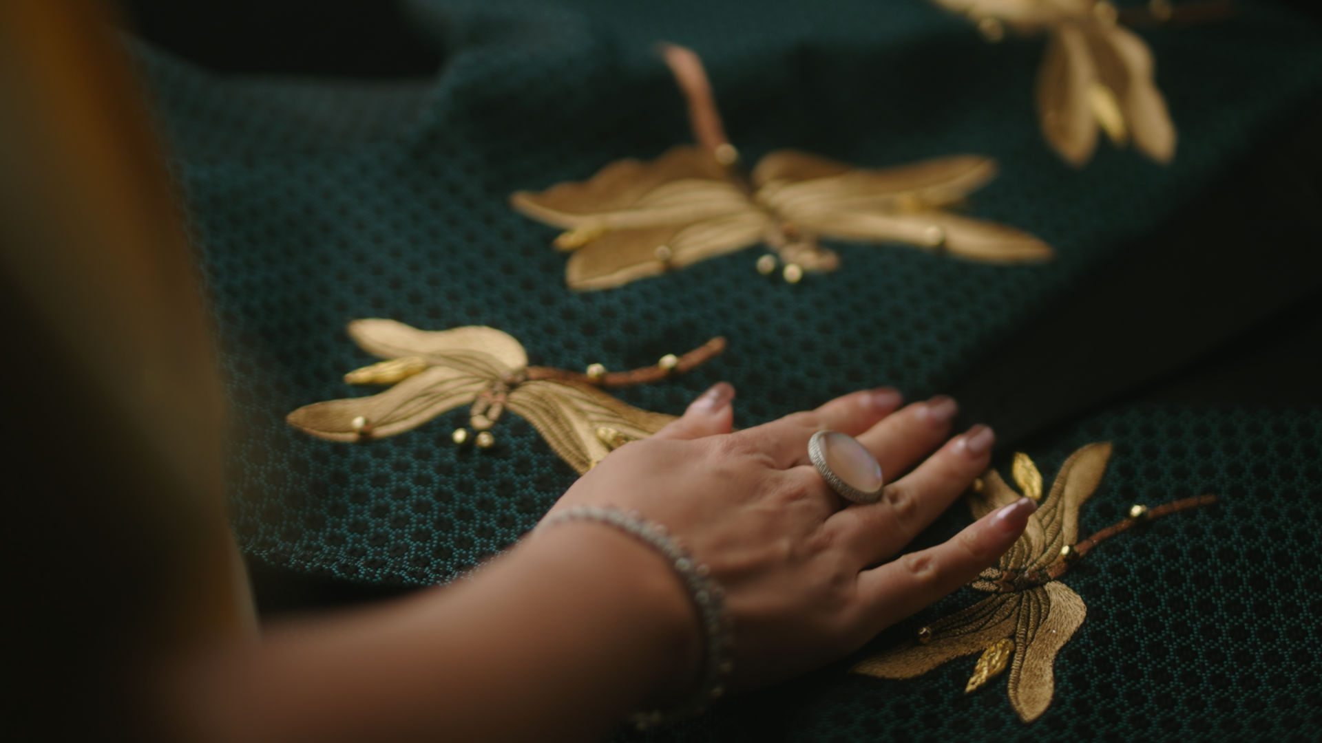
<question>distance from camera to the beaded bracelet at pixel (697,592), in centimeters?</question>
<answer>33.0 cm</answer>
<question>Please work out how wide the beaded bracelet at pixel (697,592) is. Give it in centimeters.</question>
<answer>6.0 cm</answer>
